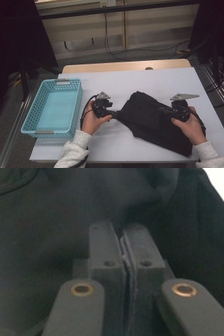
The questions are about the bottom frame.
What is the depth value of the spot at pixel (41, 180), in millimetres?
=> 179 millimetres
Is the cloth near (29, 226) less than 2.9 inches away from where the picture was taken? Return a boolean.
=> false
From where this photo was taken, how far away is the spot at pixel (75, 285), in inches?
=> 2.9 inches
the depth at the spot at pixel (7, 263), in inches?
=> 6.3 inches
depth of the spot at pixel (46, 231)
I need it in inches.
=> 6.5 inches
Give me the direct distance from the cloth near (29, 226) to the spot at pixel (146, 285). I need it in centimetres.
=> 10.7 centimetres
